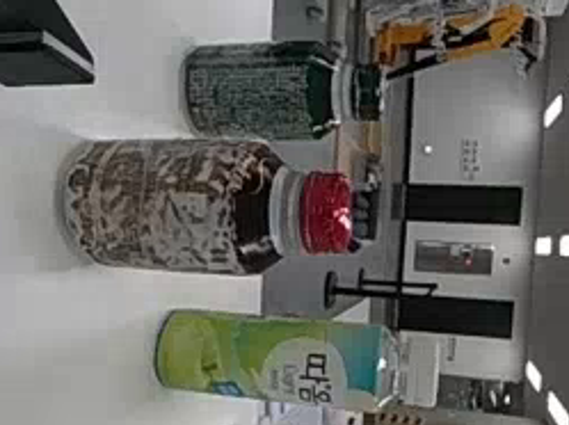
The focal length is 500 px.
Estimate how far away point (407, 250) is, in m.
10.539
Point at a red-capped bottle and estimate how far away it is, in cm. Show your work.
Position in the image: (183, 206)
Edge pixels: (207, 140), (207, 273)
Size in pixels = 273 − 140 = 133 px
Real size ≈ 6.1 cm
Depth = focal length × real size / size in pixels = 500 × 6.1 / 133 = 22.9 cm
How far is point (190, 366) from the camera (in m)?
0.312
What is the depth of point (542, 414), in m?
8.187
